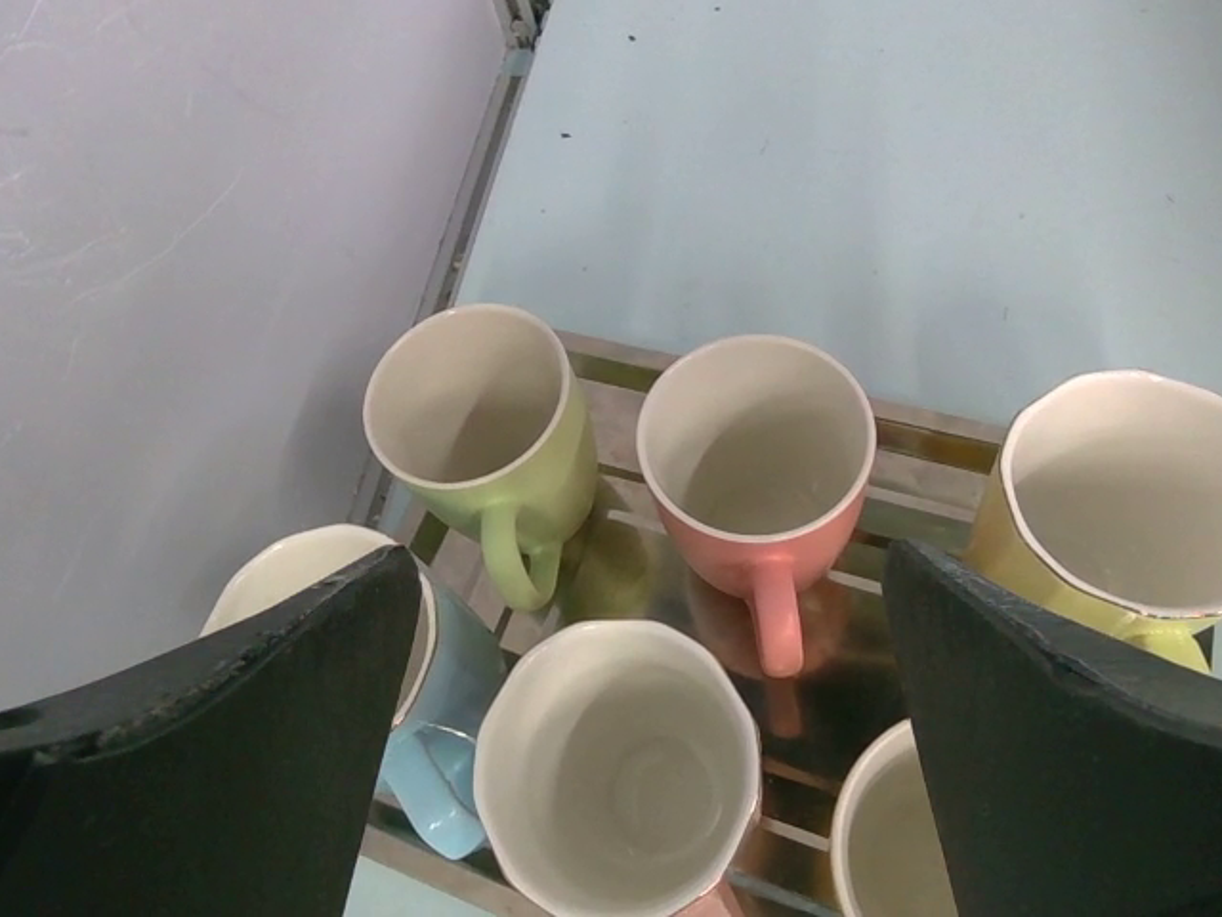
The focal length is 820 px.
> Say the depth of the blue cup seen at x=455, y=660. Use a full sentence.
Seen from the camera, the blue cup seen at x=455, y=660 lies at a depth of 266 mm.
> Please work out how wide the light green cup seen at x=478, y=425 is. Use a full sentence.
The light green cup seen at x=478, y=425 has a width of 71 mm.
> The light green cup seen at x=478, y=425 length? Use a full sentence.
The length of the light green cup seen at x=478, y=425 is about 106 mm.
